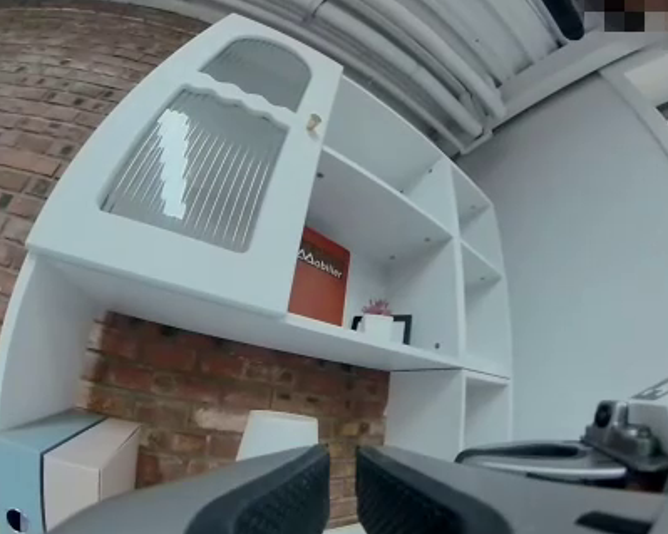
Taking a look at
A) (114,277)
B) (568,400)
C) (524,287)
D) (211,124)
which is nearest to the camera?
(114,277)

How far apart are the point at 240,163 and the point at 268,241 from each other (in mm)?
126

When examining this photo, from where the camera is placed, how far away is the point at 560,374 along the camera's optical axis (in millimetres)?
528

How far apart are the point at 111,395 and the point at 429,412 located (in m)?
0.69

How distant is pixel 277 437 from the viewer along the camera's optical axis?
299 mm

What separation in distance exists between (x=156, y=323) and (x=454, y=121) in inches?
64.01

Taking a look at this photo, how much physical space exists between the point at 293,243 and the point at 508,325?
0.70 m

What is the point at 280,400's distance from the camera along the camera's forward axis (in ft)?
1.77

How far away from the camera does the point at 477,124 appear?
1.20 metres

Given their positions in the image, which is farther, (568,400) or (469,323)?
(469,323)

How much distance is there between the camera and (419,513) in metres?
0.05

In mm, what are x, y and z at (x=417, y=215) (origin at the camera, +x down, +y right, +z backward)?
(-122, 189, -567)

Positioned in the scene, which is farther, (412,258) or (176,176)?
(412,258)

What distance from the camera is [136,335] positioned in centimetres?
43.5

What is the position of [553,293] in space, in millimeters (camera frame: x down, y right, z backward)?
(67, 846, -791)

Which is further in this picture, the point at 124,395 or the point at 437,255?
the point at 437,255

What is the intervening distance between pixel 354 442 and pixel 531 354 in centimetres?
63.2

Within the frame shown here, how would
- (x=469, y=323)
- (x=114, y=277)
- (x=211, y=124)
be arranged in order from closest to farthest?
(x=114, y=277), (x=211, y=124), (x=469, y=323)

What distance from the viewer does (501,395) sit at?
57.9 centimetres

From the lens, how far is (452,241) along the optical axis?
0.61 m

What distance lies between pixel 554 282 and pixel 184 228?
1.18 meters

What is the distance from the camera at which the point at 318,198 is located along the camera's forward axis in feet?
1.84

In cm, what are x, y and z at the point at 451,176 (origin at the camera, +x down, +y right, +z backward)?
(-28.6, 35.2, -73.3)
